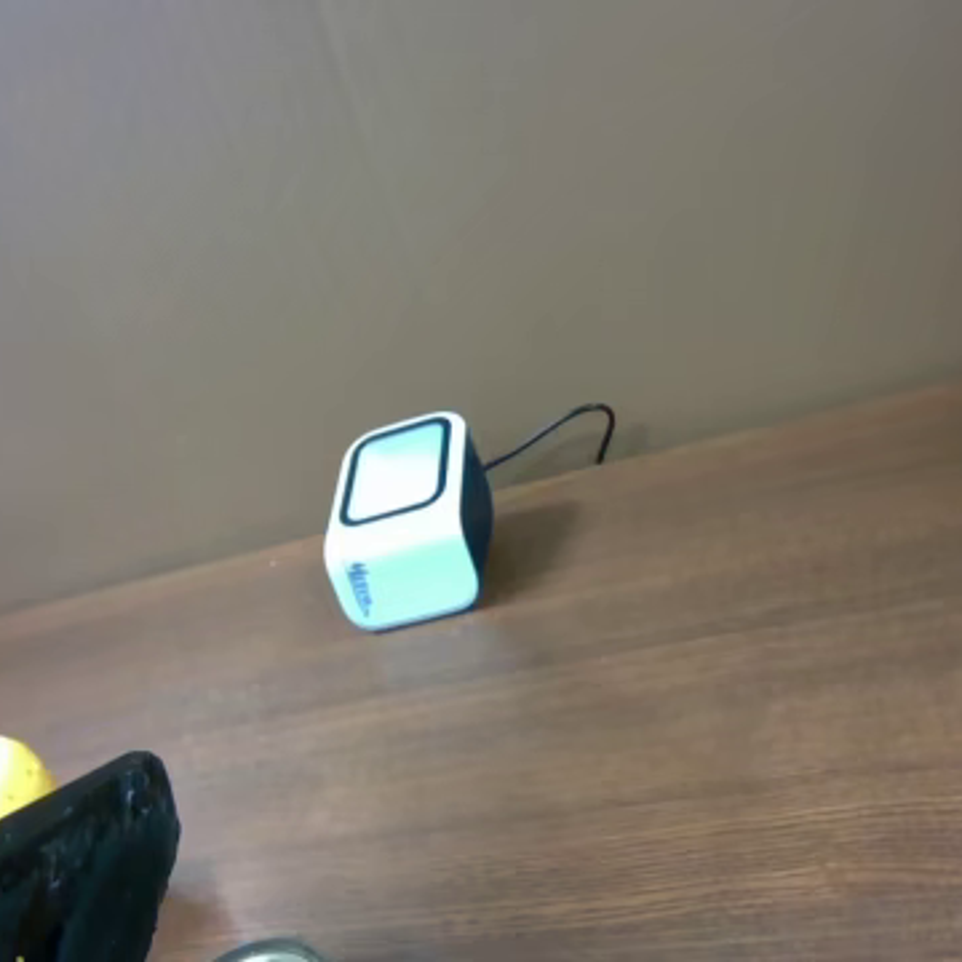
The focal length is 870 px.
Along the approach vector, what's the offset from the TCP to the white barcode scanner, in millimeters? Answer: Approx. 389 mm.
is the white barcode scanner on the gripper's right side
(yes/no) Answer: no
